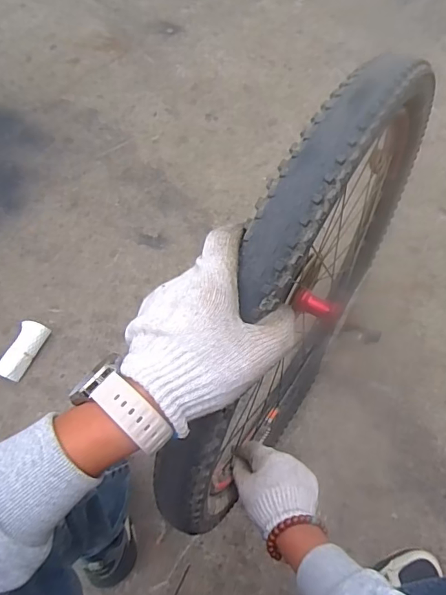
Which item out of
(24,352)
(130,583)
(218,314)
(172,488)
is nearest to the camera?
(218,314)

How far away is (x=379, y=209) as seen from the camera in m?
0.842

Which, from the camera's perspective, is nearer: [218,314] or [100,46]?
[218,314]

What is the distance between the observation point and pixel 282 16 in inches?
62.93

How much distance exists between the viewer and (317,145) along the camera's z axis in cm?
34.9

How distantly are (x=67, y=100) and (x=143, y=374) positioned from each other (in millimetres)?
1370

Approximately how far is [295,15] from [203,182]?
0.891m

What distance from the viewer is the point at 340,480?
0.859 meters

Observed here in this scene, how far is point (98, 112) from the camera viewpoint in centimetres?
138.6

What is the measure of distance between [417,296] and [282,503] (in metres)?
0.616

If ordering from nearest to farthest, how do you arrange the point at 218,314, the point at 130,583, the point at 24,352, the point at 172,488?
the point at 218,314 → the point at 172,488 → the point at 130,583 → the point at 24,352

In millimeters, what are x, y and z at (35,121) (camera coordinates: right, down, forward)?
(-573, -540, 1349)

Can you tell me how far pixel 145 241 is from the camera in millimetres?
1121

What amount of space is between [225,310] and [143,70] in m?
1.408

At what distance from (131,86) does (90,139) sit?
0.283 m

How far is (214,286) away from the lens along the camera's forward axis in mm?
318

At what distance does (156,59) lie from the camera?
1.478 meters

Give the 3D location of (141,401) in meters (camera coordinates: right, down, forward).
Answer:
(-0.053, 0.068, 0.301)

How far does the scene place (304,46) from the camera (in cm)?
152.3

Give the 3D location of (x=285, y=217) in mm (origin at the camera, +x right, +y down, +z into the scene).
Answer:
(47, -60, 337)

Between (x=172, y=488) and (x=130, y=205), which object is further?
(x=130, y=205)

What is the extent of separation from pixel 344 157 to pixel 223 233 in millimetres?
113

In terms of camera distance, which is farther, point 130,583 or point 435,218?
point 435,218
